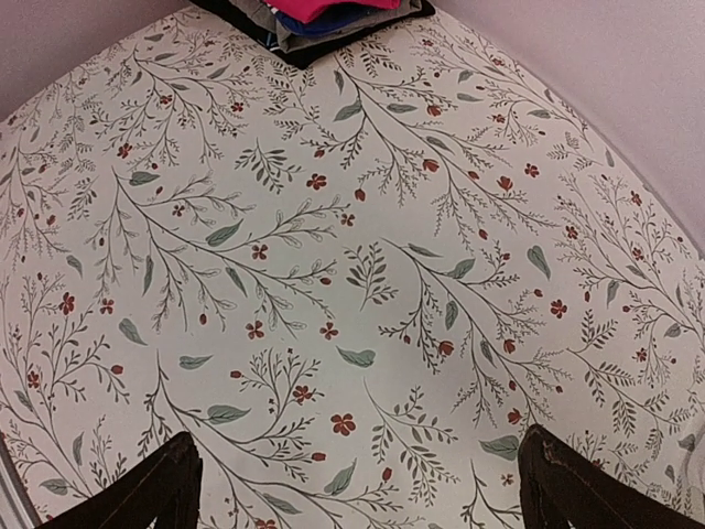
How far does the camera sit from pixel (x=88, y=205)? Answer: 29.8 cm
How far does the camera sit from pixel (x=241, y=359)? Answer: 25.8 cm
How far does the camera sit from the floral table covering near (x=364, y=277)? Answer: 28.8 cm
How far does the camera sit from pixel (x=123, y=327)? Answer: 25.9 cm
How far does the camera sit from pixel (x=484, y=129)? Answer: 35.7 cm
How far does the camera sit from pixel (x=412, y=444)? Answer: 24.2 cm
